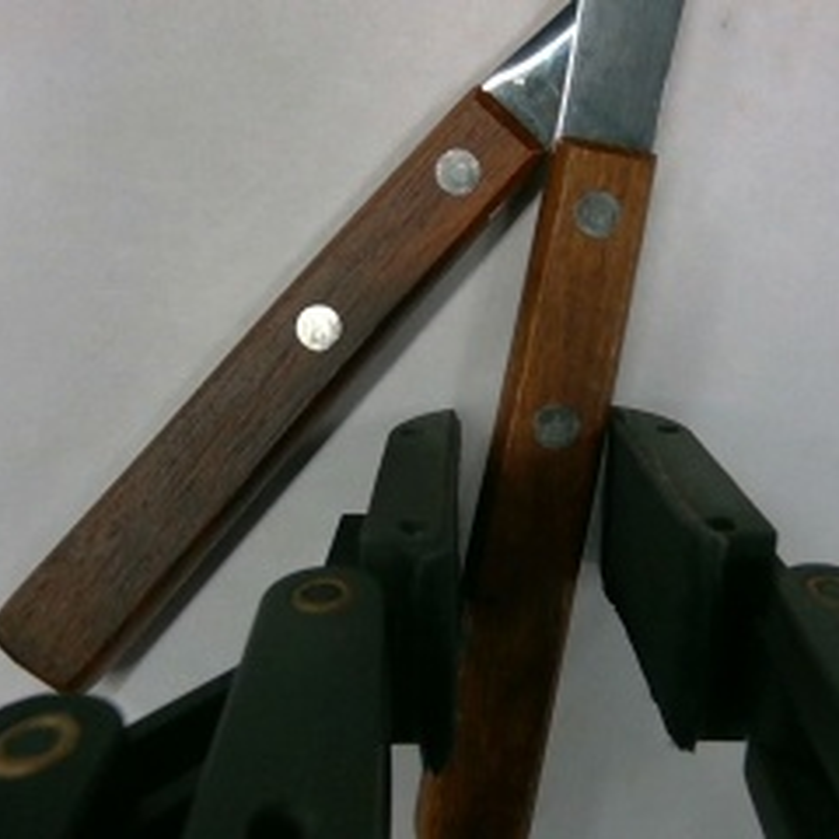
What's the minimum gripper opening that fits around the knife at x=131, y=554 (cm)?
1.3 centimetres.
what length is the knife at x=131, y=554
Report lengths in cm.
10.2 centimetres.
